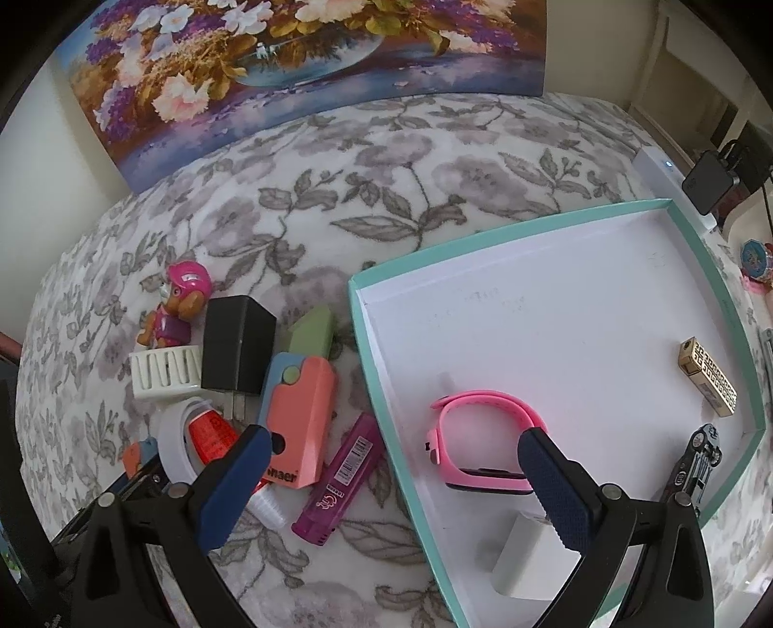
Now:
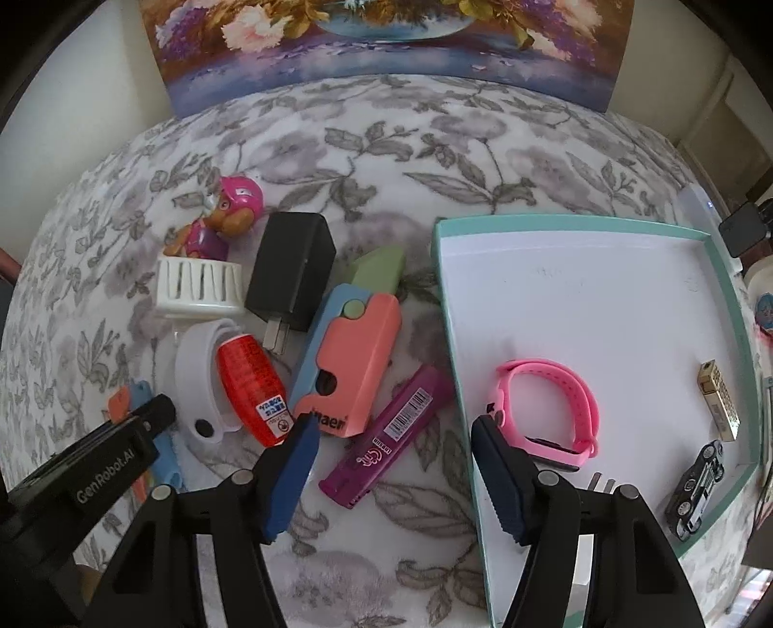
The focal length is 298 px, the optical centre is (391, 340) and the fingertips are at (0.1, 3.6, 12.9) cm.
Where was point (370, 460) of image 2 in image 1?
[327, 504]
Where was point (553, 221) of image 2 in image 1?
[482, 239]
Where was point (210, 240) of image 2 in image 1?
[171, 325]
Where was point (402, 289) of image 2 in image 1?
[337, 344]
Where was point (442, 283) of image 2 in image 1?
[358, 340]
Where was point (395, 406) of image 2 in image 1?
[341, 455]
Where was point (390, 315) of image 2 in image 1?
[322, 375]
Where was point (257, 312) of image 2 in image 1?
[213, 390]
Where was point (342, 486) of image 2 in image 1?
[309, 527]
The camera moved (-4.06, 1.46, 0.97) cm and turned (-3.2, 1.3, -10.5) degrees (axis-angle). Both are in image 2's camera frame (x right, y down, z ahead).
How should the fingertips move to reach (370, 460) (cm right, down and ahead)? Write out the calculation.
Same point in image 1: (327, 504)
Lens distortion: too large to triangulate
Depth by eye ≈ 12.9 cm
Right of the camera ≈ -1.0 cm
Down from the camera ≈ 5.6 cm
Offset = (right, down, depth) − fingertips = (-1.0, 5.6, 12.9) − (0.1, 3.6, 12.9) = (-1.1, 2.0, 0.0) cm
Would the fingertips close on that exact spot? no
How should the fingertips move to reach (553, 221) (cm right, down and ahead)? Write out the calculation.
Same point in image 1: (482, 239)
Lens distortion: too large to triangulate
Depth by eye ≈ 14.3 cm
Right of the camera ≈ 9.3 cm
Down from the camera ≈ -6.8 cm
Offset = (right, down, depth) − fingertips = (9.3, -6.8, 14.3) − (0.1, 3.6, 12.9) = (9.2, -10.4, 1.4) cm
Would the fingertips close on that exact spot? no
